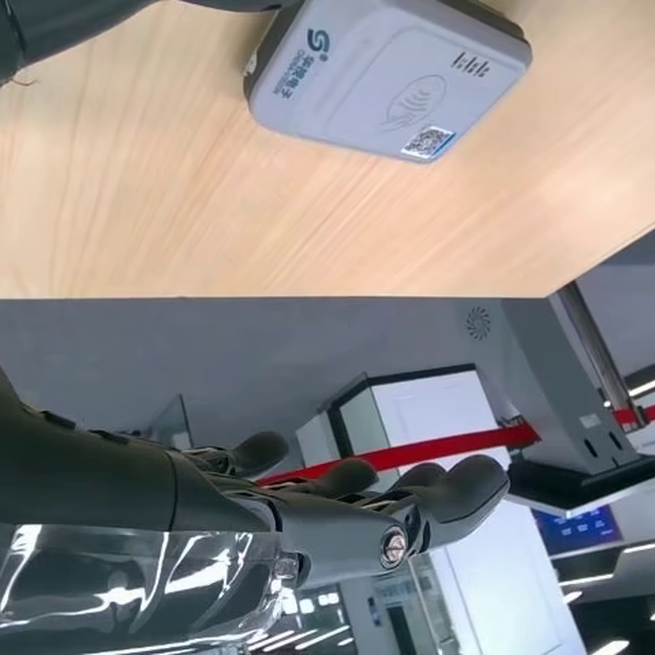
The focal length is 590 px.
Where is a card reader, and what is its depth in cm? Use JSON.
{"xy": [377, 74], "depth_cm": 26.1}
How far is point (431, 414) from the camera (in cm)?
378.5
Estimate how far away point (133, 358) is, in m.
2.427
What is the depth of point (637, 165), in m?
0.490
